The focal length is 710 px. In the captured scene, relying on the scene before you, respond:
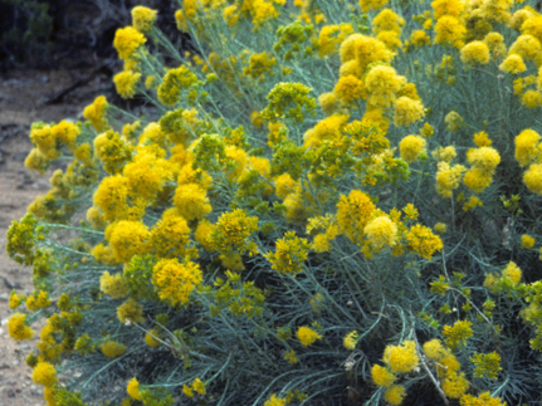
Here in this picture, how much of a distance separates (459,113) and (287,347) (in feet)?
4.04

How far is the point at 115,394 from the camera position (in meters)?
2.86

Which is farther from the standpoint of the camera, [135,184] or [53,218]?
[53,218]

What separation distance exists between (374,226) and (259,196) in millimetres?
727

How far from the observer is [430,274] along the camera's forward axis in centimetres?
257

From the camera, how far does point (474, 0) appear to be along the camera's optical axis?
268 cm

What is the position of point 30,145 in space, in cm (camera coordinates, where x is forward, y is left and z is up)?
(664, 222, 54)

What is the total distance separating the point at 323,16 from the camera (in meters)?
3.64

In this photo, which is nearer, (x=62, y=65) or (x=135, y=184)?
(x=135, y=184)

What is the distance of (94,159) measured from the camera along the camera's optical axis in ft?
10.2

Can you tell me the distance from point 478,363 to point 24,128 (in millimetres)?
5816

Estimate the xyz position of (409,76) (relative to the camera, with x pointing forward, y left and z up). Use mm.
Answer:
(3149, -618, 567)

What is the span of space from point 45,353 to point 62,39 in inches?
275

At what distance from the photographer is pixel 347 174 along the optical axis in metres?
2.37

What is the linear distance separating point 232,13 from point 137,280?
2167 millimetres

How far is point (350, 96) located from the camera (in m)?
2.32

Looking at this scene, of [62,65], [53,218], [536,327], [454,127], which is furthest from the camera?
[62,65]

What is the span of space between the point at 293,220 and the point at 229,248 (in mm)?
306

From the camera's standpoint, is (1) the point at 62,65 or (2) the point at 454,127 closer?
(2) the point at 454,127

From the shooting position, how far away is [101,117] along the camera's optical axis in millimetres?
3120

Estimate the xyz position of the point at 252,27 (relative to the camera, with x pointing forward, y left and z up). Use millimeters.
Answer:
(3744, 99, 930)

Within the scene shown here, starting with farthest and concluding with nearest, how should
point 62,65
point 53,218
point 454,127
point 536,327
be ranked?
1. point 62,65
2. point 53,218
3. point 454,127
4. point 536,327

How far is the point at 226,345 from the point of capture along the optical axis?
100 inches
